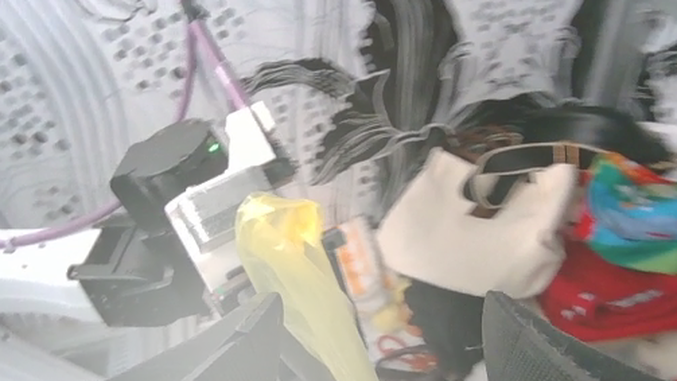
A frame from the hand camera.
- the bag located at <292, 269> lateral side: left
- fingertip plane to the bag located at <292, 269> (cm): 3.6
